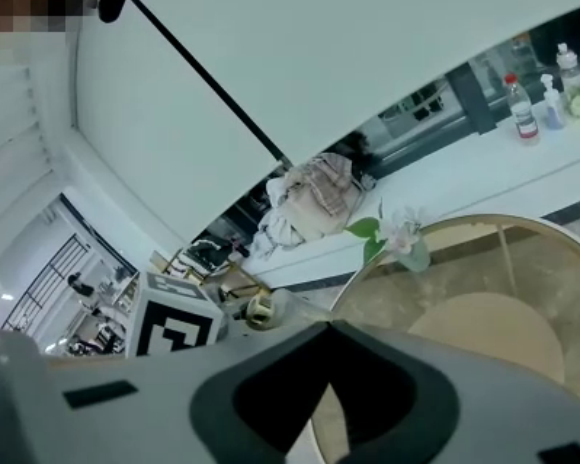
Measured in 3D, the distance from the point at (236, 237) to the point at (506, 150) is 70.4 inches.
Looking through the camera, the point at (269, 136) is about 40.1 inches away.
Looking through the camera, the point at (202, 60) is about 33.7 inches away.
The point at (236, 237) is at a depth of 71.1 inches.
The point at (506, 150) appears at a camera distance of 18.4 inches.
The depth at the point at (192, 326) is 6.3 inches.
The point at (387, 208) lies at roughly 32.6 inches from the camera.
The point at (176, 348) lies at roughly 6.1 inches from the camera.
